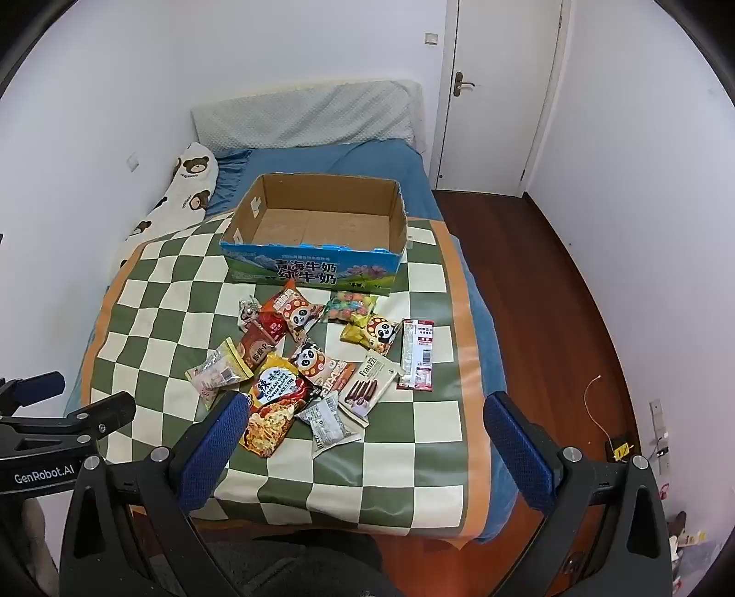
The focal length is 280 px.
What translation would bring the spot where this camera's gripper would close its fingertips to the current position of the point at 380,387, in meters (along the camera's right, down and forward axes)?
(0.021, 0.090, 0.339)

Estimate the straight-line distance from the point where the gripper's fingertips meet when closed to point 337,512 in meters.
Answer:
0.346

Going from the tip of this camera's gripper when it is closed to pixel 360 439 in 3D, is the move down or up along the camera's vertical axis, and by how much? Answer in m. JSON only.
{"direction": "down", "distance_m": 0.166}

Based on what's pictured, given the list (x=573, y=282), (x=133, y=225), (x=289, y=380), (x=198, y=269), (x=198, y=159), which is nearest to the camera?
(x=289, y=380)

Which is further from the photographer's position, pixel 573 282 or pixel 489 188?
pixel 489 188

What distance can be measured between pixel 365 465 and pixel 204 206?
1.509 meters

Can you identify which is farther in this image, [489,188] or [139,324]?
[489,188]

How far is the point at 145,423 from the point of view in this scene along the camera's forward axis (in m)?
0.384

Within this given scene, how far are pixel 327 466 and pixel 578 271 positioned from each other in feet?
6.904

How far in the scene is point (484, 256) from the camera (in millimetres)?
1737

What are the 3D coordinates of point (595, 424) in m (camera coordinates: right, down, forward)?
(1.297, 0.634, 1.121)

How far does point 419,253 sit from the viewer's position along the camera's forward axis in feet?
2.059

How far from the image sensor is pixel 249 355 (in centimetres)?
48.6

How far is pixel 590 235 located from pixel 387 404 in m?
1.943

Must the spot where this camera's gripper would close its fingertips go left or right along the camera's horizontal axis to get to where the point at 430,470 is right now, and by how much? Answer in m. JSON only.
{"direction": "right", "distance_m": 0.097}

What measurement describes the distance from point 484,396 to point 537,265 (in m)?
1.683

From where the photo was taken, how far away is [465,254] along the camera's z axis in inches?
68.74

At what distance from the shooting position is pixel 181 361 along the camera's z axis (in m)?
0.466

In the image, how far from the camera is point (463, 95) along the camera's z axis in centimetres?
147.7

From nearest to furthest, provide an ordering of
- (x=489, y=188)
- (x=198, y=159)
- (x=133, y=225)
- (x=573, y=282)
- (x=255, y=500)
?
(x=255, y=500) < (x=133, y=225) < (x=198, y=159) < (x=573, y=282) < (x=489, y=188)

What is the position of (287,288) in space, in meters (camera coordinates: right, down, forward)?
(-0.156, -0.048, 0.537)

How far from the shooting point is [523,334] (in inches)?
56.38

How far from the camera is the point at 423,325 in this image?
531mm

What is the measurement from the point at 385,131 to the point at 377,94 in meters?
0.280

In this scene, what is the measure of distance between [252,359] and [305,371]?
0.103 meters

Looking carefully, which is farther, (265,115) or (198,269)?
(265,115)

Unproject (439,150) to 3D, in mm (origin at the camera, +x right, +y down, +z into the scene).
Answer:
(558, -1251, 1885)
